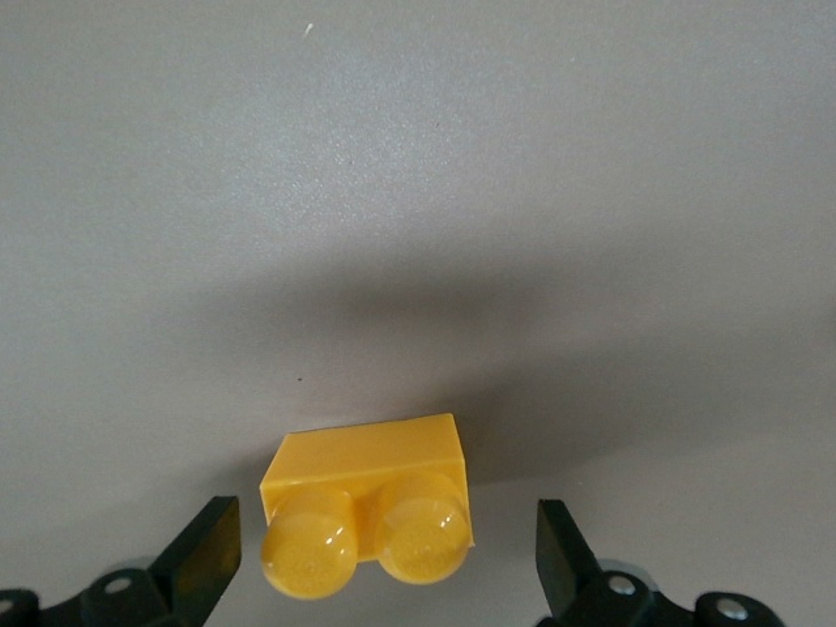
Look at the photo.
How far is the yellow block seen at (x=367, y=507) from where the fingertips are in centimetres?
Approx. 1.5 cm
